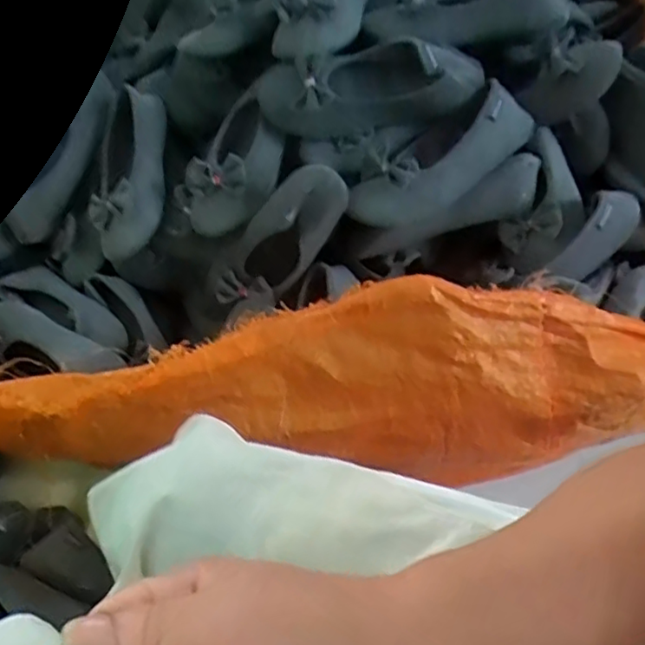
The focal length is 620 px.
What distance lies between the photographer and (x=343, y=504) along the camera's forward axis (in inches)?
16.13

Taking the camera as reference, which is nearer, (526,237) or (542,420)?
(542,420)

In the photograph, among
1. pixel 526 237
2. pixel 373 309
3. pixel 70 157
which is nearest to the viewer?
pixel 373 309

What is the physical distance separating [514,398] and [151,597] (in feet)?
1.582

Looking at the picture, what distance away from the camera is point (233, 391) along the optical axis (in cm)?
65.8

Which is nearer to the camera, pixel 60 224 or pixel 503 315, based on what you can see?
pixel 503 315

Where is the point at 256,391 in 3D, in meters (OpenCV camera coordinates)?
(-0.070, 0.072, 0.654)

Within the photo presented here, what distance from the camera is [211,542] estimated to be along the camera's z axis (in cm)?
37.9

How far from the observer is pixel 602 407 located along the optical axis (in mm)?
638

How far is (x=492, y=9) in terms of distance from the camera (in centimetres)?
87.2

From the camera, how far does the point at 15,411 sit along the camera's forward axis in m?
0.595

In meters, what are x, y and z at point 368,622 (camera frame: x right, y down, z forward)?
(0.015, 0.100, 0.206)

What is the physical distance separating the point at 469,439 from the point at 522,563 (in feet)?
1.428

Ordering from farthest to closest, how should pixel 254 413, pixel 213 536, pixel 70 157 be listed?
pixel 70 157 → pixel 254 413 → pixel 213 536

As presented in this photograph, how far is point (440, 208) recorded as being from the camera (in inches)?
29.25

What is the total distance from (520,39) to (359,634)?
869 millimetres

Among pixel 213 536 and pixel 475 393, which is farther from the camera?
pixel 475 393

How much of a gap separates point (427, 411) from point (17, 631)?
16.07 inches

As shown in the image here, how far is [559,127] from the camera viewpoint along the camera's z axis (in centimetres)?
84.2

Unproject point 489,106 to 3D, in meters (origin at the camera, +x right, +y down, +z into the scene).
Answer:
(0.202, -0.262, 0.753)

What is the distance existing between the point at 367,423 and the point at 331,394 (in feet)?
0.168

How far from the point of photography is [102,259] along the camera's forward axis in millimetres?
839

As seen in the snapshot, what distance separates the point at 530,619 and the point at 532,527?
51 mm
